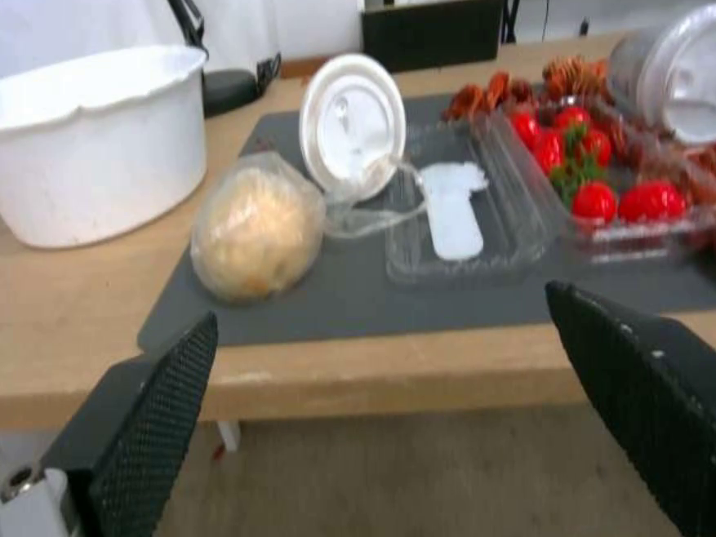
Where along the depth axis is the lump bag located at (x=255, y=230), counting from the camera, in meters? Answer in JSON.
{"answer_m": 0.252}
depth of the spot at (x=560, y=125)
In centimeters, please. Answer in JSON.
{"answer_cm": 37.7}
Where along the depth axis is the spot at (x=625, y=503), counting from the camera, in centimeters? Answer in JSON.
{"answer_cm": 93.1}
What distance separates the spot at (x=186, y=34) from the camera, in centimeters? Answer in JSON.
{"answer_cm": 61.7}
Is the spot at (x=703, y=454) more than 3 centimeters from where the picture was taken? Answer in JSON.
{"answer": true}
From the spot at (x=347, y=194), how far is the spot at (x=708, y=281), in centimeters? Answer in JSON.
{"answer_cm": 23.2}
